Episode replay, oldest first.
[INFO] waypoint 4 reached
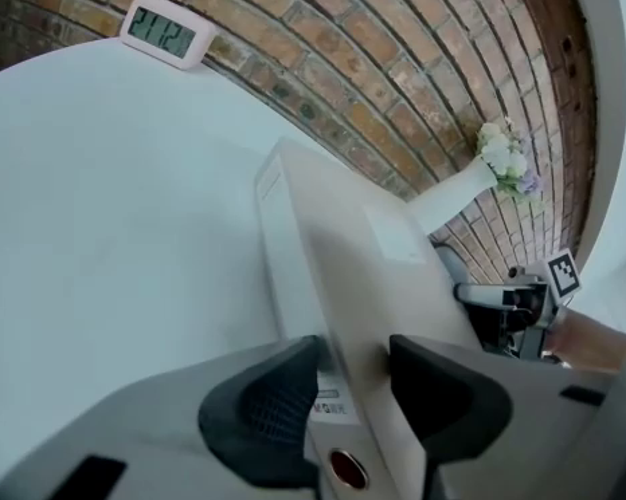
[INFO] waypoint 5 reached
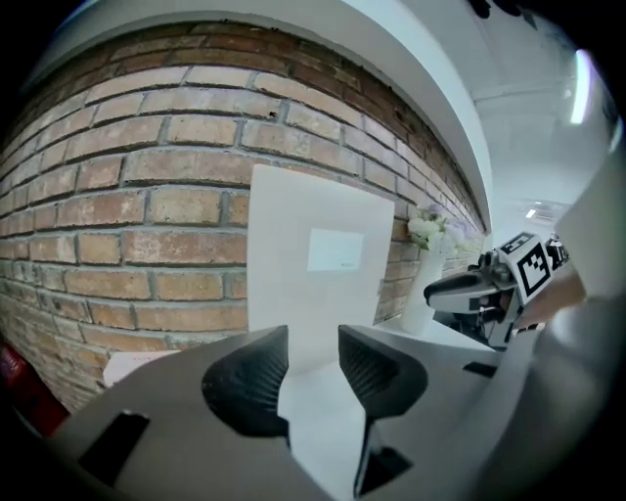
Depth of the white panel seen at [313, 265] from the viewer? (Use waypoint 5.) Approximately 19.5 centimeters.
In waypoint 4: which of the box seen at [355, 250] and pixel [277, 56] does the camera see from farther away Pixel [277, 56].
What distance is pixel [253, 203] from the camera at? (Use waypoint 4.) Looks like 20.4 centimeters.
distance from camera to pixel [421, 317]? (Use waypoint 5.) 35.1 centimeters from the camera.
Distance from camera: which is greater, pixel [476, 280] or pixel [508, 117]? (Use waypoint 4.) Looks like pixel [476, 280].
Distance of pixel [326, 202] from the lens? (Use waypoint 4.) Approximately 13.1 centimeters.
